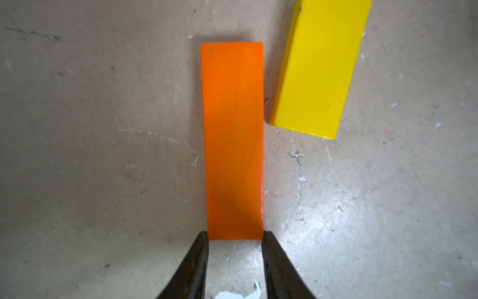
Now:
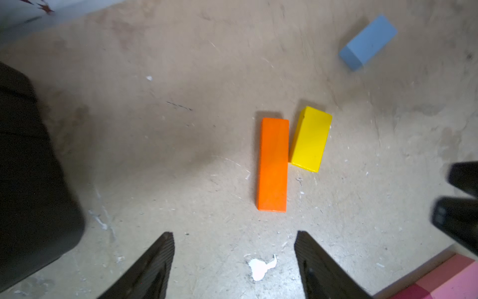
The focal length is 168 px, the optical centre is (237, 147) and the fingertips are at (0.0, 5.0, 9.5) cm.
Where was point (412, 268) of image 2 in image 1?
out of view
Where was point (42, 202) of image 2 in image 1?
out of view
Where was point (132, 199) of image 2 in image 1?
[3, 222]
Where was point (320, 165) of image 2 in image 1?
[338, 122]
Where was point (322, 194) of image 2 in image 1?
[343, 177]
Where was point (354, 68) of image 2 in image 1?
out of view
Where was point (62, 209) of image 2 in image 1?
out of view
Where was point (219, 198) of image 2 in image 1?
[149, 206]
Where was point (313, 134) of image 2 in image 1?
[324, 56]
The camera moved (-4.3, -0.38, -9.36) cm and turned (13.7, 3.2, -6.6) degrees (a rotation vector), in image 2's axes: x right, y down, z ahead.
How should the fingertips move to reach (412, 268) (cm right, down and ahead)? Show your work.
Match in image 1: out of view, so can't triangulate
Estimated depth ≈ 18.2 cm
Right of the camera ≈ 19.1 cm
Down from the camera ≈ 12.4 cm
Offset = (right, down, depth) - fingertips = (19.1, 12.4, 18.2) - (0.0, 5.0, 9.5) = (19.1, 7.4, 8.7) cm
Would closing now pinch that exact spot? no
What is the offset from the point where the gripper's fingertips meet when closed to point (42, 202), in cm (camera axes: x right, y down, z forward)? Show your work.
Match in image 1: out of view, so can't triangulate
Estimated depth ≈ 13.9 cm
Right of the camera ≈ -16.3 cm
Down from the camera ≈ 4.3 cm
Offset = (right, down, depth) - fingertips = (-16.3, 4.3, 13.9) - (0.0, 5.0, 9.5) = (-16.3, -0.7, 4.4) cm
Would closing now pinch that exact spot? no
